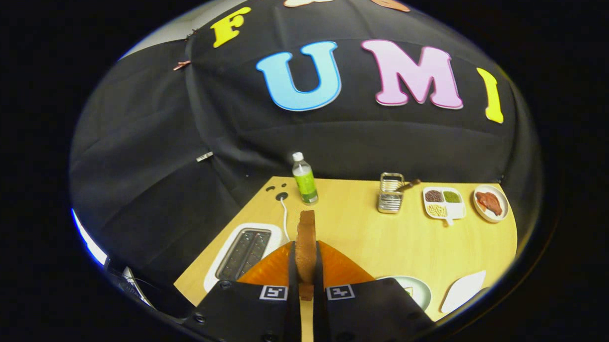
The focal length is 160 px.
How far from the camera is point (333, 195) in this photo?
59.6 cm

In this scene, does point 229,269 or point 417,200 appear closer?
point 229,269

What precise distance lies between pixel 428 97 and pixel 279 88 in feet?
1.874

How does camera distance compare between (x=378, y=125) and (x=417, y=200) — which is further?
(x=378, y=125)

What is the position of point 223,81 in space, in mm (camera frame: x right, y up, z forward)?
(-402, 518, 612)

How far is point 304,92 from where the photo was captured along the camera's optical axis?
555 millimetres

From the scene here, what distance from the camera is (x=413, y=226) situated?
365 mm

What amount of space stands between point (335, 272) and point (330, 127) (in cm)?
59.1

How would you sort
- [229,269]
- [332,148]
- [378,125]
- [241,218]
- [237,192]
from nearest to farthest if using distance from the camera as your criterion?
1. [229,269]
2. [378,125]
3. [241,218]
4. [332,148]
5. [237,192]

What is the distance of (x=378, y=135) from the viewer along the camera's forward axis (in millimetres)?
551

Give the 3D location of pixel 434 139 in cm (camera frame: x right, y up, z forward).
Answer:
(48.9, 14.9, 46.2)

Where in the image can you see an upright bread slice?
(306, 242)

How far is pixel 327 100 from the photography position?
1.785 feet

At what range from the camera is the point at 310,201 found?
0.565 metres

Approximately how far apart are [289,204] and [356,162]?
33.6cm

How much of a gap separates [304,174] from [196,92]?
2.521ft

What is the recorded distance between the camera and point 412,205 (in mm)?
438

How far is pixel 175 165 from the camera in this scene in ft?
1.978
